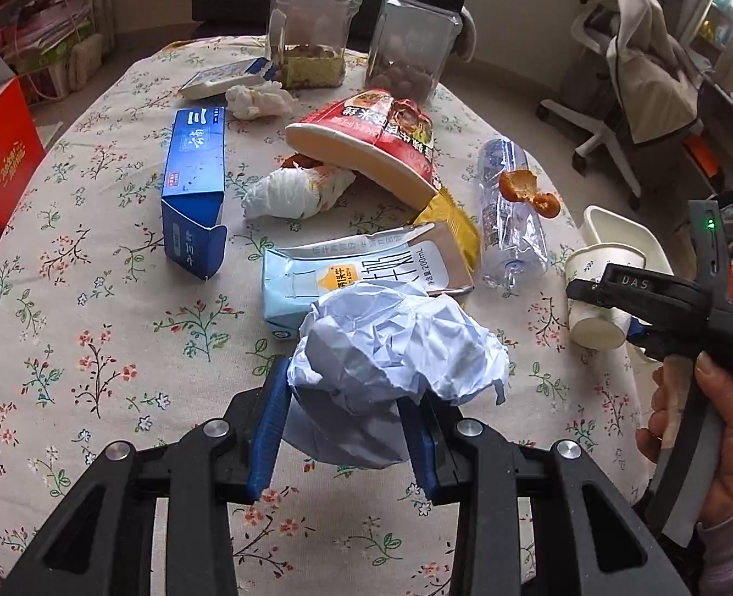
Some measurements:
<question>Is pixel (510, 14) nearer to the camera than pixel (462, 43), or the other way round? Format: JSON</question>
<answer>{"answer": "pixel (462, 43)"}</answer>
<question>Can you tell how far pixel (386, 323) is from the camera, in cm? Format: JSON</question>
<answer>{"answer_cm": 9.7}</answer>
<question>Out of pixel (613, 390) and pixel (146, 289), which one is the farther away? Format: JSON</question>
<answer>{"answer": "pixel (613, 390)"}</answer>
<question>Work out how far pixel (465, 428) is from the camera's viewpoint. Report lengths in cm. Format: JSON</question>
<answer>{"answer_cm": 7.9}</answer>
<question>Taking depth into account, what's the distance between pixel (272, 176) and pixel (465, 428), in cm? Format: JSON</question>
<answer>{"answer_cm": 20.5}</answer>
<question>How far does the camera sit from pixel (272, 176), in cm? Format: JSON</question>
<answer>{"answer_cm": 22.0}</answer>
